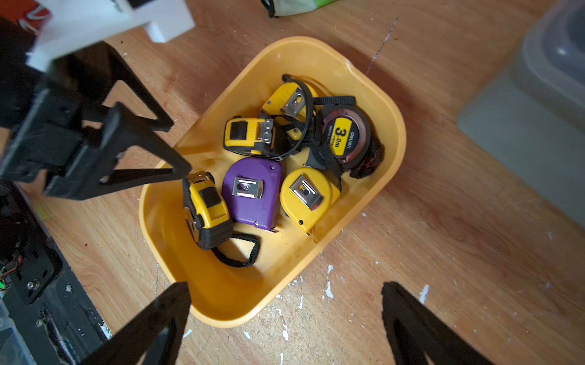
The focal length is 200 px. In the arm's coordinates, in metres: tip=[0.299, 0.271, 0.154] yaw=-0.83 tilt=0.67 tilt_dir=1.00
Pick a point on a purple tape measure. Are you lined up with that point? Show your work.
Purple tape measure: at (253, 192)
Spot straight below the gripper: (305, 261)
Gap right in the picture ≈ -0.059 m
Gap up in the picture ≈ 0.057 m
Picture right, in the arm's axes = (cos(yaw), sin(yaw)) = (cos(-0.83), sin(-0.83)) = (0.675, -0.738)
Picture up, in the arm's axes = (-sin(yaw), cos(yaw)) = (0.738, 0.675)
Move = gap right × picture right + gap up × picture up = -0.059 × (0.675, -0.738) + 0.057 × (0.738, 0.675) = (0.002, 0.082) m
New position = tip + move = (0.299, 0.271) + (0.002, 0.082) = (0.301, 0.353) m
Length of the move = √(0.002² + 0.082²) = 0.082 m
Lined up (within 0.02 m)? 0.082 ≥ 0.02, so no
